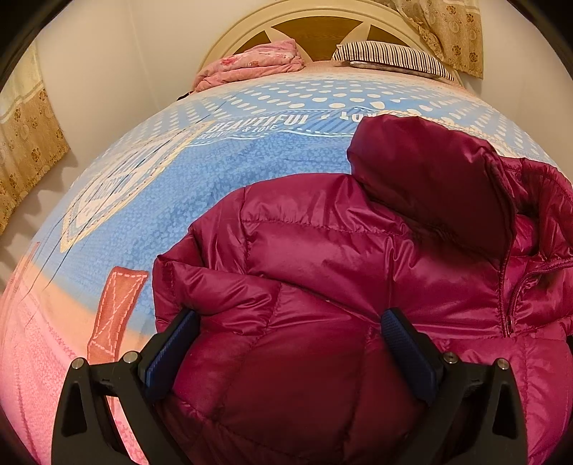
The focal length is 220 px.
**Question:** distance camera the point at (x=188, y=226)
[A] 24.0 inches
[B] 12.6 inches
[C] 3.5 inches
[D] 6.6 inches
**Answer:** D

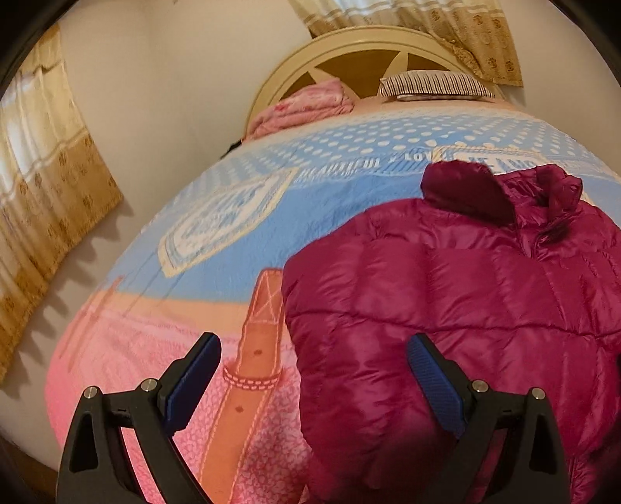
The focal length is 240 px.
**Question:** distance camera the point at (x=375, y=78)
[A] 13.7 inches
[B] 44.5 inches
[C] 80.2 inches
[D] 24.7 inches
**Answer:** B

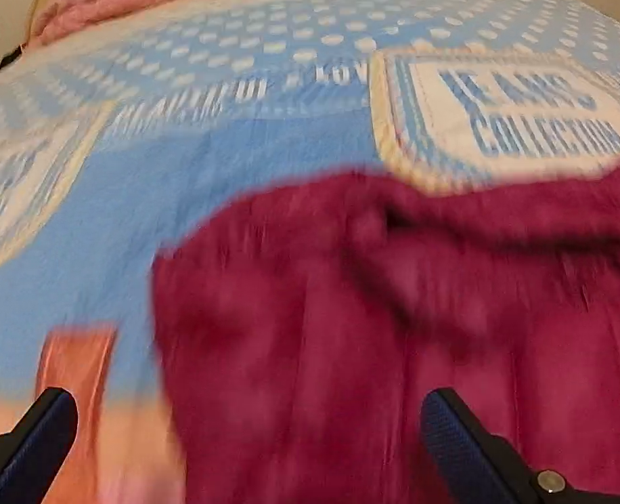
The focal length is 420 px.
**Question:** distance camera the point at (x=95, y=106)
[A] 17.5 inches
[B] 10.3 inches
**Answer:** A

